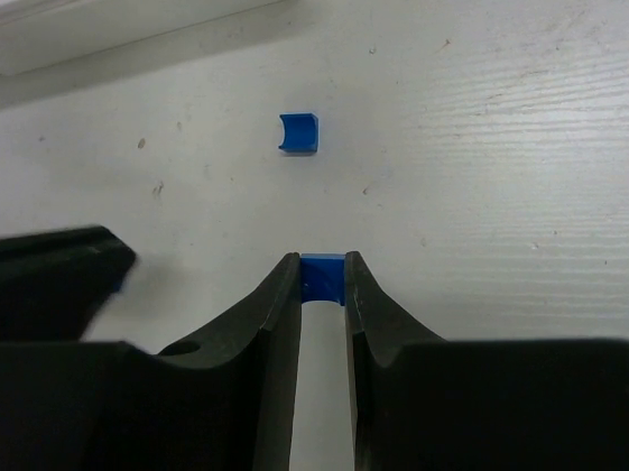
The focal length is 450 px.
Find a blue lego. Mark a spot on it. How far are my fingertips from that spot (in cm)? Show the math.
Where the fingertips would meet: pixel (324, 262), depth ≈ 14.9 cm
Blue lego: pixel (301, 126), depth ≈ 20.4 cm
Forward = object depth - fingertip depth = 20.4 - 14.9 = 5.5 cm
Right of the fingertips ≈ -1.3 cm
Down from the fingertips ≈ -5.5 cm
Straight-line distance = √(forward² + right² + down²) = √(5.5² + (-1.3)² + (-5.5)²) = 7.9 cm
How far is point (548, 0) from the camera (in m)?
0.180
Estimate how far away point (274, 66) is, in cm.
21.3
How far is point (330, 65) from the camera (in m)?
0.205
